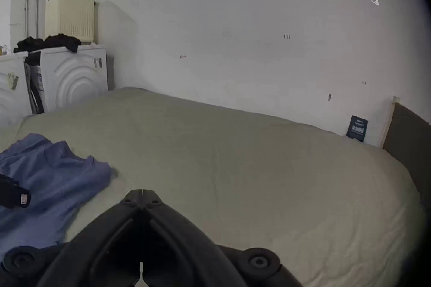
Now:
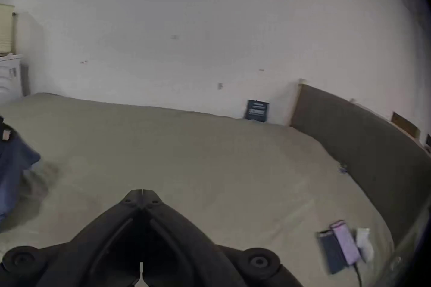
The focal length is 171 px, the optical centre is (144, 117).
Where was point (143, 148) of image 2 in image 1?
[285, 169]
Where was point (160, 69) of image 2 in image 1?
[273, 73]
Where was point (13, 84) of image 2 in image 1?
[98, 75]
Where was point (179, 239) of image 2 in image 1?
on the gripper
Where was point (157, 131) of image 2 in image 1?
[286, 147]
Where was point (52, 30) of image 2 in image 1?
[144, 20]
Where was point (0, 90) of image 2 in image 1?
[83, 80]
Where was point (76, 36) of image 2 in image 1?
[175, 27]
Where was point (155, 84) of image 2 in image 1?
[267, 89]
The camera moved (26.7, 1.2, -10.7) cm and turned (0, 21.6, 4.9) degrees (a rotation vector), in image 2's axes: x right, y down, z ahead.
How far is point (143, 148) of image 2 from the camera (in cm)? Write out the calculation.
In image 1: (285, 169)
Lens distortion: too large to triangulate
Depth ≈ 62.2 cm
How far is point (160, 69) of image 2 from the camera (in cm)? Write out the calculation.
In image 1: (273, 73)
Lens distortion: too large to triangulate
Depth ≈ 108.7 cm
